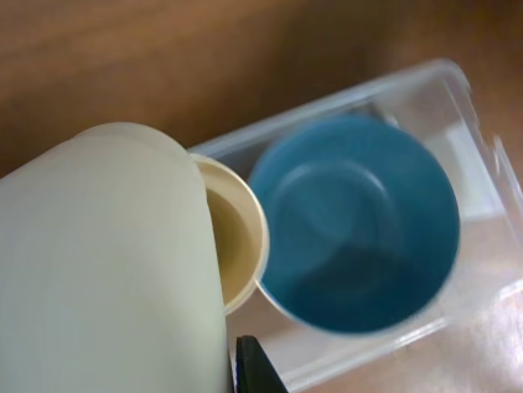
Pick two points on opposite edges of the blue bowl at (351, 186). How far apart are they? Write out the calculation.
Actual size ≈ 16.5 cm
Edge pixels: (343, 117), (371, 331)
Apparent size = √((371 − 343)² + (331 − 117)²) = 216 px
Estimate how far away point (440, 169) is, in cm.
31.3
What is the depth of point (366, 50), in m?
0.420
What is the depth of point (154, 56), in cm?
40.5
